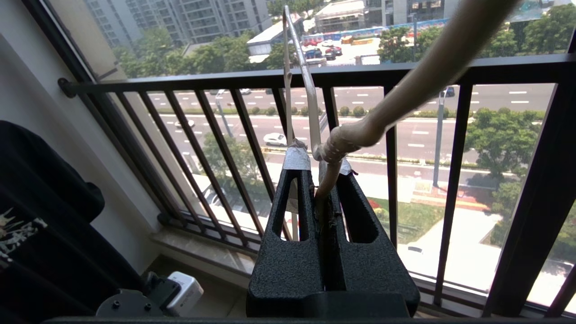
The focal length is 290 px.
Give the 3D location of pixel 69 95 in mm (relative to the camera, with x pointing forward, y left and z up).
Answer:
(1008, 772, 237)

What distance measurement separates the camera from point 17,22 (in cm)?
88.1

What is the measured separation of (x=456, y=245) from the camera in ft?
2.549

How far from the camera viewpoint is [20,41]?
2.906 ft

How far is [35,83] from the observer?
94.1cm

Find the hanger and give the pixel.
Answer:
(332, 148)

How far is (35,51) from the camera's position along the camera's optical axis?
0.924 m

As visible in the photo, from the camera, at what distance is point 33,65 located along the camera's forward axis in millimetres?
919

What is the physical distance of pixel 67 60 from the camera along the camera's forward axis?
3.247 feet

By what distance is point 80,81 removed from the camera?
1.031 metres
